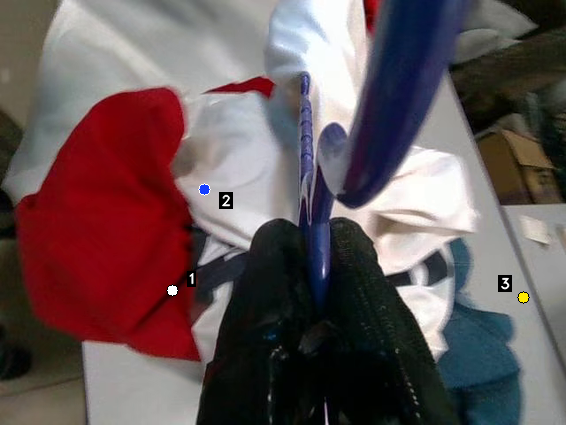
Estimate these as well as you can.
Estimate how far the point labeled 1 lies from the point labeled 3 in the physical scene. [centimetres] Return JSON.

{"estimate_cm": 59.9}

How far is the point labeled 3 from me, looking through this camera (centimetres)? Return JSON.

{"estimate_cm": 59.4}

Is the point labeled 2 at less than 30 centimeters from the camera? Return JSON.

{"estimate": true}

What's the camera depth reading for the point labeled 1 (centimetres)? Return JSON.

{"estimate_cm": 23.9}

